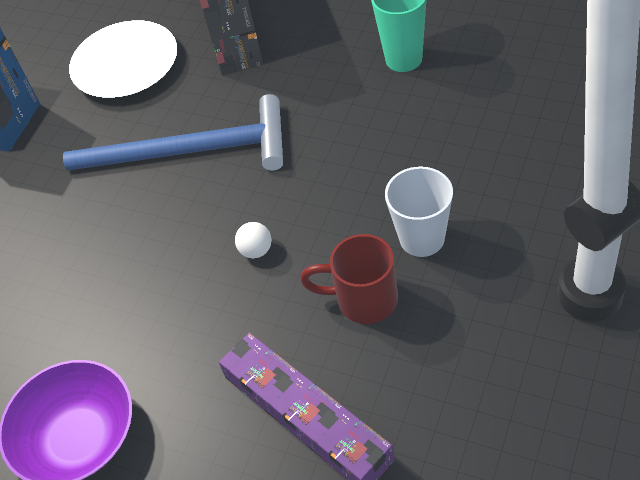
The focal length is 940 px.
A string stretched from the spot at [308, 411] to the mug at [359, 268] would measure 19.4cm.
The box at [307, 411] sits 95.0cm from the camera.
From the look of it, the spot at [102, 78] is 133.6cm from the camera.
The picture puts the spot at [334, 333] at a depth of 104.3cm.
The scene depth at the mug at [359, 268] is 107.1cm.
In camera coordinates, the cup at [401, 32] has a depth of 120.4cm.
The spot at [179, 107] sits 128.7cm from the camera.
The 3D distance between the box at [307, 411] and the cup at [401, 32] comes to 52.1cm.
